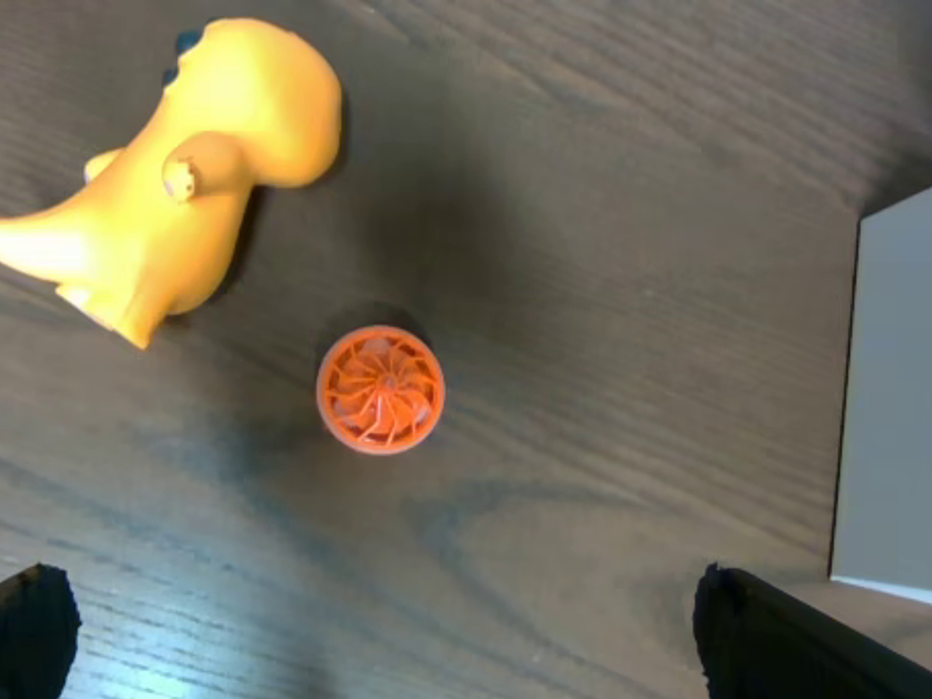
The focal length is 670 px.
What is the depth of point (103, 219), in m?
0.223
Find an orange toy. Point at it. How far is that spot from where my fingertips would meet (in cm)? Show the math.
Where the fingertips would meet: at (373, 603), depth ≈ 9.5 cm
Orange toy: at (131, 244), depth ≈ 22.4 cm
Forward = object depth - fingertip depth = 22.4 - 9.5 = 12.9 cm
Right of the fingertips ≈ -8.3 cm
Down from the fingertips ≈ -7.6 cm
Total distance = sqrt(forward^2 + right^2 + down^2) = sqrt(12.9^2 + (-8.3)^2 + (-7.6)^2) = 17.1 cm
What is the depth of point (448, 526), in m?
0.284
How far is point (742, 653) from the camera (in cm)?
8.4
